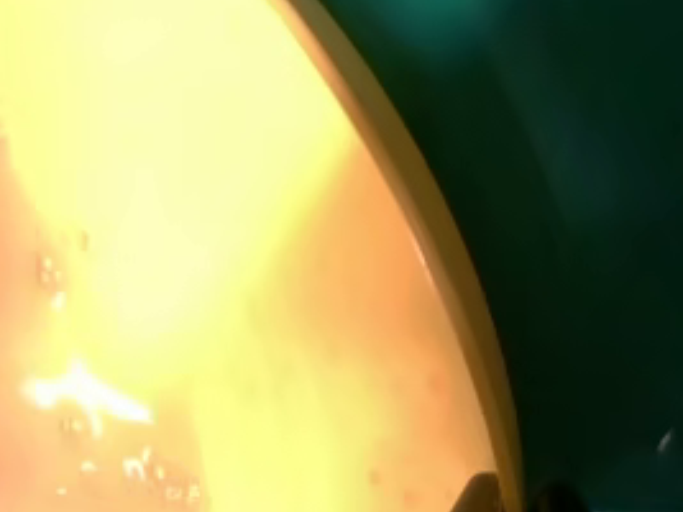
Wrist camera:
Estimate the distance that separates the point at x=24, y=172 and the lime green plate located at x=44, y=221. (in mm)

About 7 millimetres.

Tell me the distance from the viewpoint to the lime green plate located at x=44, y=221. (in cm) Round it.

About 13 centimetres.

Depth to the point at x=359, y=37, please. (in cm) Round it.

About 10 centimetres.

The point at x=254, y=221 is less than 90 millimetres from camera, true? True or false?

False.

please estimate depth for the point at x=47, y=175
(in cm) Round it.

About 13 centimetres.

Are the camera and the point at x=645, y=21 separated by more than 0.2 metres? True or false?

False.

